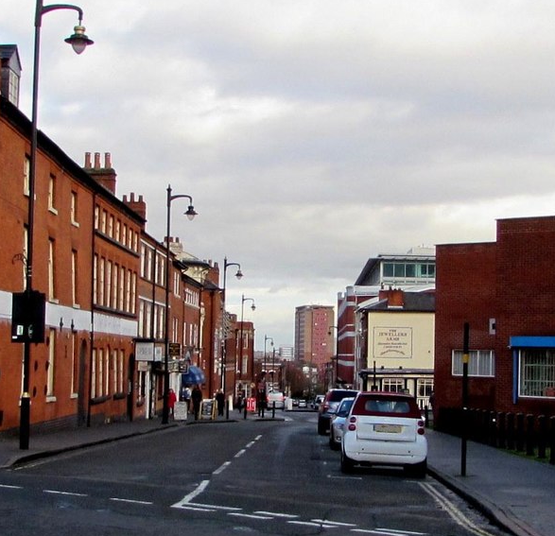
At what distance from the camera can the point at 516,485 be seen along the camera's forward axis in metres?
18.6

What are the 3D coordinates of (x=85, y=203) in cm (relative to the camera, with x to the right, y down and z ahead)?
(-747, -250, 4041)

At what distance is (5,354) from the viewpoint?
28.8m

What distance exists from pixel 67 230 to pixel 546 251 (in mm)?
16825

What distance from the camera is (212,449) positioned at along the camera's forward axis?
1115 inches

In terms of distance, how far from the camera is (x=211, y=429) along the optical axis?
4383cm

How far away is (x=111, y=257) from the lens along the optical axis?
152ft

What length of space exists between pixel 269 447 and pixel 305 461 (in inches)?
227

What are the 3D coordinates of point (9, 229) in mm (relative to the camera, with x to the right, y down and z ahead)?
(-7519, -1089, 29168)

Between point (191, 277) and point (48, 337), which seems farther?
point (191, 277)

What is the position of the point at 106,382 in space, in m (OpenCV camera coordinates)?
(-7.52, 5.03, 45.53)

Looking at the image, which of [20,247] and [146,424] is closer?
[20,247]

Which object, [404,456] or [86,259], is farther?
[86,259]

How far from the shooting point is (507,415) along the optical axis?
32582 millimetres

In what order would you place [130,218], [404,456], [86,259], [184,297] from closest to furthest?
[404,456] → [86,259] → [130,218] → [184,297]

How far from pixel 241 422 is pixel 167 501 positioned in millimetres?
43742

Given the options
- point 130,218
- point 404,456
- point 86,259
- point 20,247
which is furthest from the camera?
point 130,218

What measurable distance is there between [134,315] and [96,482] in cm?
3562

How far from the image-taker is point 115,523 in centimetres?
1222

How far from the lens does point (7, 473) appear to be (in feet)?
62.3

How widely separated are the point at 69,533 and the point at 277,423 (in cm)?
4481

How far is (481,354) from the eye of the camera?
152 feet

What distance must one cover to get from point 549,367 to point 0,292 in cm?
1794
